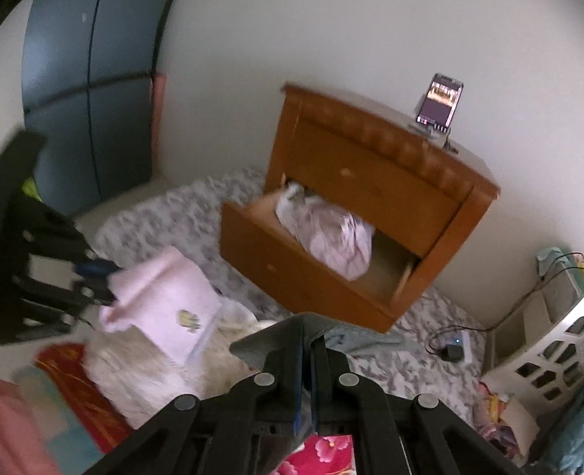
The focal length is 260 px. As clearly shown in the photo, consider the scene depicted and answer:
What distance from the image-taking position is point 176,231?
2.399 feet

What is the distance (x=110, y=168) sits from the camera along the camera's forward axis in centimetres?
130.3

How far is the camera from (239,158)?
1.216m

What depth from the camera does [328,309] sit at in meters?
0.441

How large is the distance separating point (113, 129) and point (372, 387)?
1717mm

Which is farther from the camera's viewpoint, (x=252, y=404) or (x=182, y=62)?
(x=182, y=62)

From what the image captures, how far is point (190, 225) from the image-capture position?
30.06 inches

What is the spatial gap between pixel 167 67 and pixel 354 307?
5.687 feet

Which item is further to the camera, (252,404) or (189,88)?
(189,88)

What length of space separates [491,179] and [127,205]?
1.722m

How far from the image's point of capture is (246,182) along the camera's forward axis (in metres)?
1.024

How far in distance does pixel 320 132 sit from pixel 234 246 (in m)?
0.304

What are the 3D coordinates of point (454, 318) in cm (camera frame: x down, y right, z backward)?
(27.3, 57.1, -73.0)

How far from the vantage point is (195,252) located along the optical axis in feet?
2.268

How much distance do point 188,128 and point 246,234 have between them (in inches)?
47.80

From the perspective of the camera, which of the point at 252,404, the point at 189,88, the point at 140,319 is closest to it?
the point at 252,404

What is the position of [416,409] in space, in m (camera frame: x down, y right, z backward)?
(0.051, 0.038, -0.057)

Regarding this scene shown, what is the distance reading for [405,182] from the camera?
1.491 ft

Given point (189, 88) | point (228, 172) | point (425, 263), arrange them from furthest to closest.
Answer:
point (189, 88) → point (228, 172) → point (425, 263)

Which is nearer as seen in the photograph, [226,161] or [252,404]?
[252,404]

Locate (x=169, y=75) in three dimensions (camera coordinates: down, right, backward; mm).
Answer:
(-1053, -780, -1254)

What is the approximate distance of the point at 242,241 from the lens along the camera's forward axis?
502 mm

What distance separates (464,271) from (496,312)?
0.775 ft
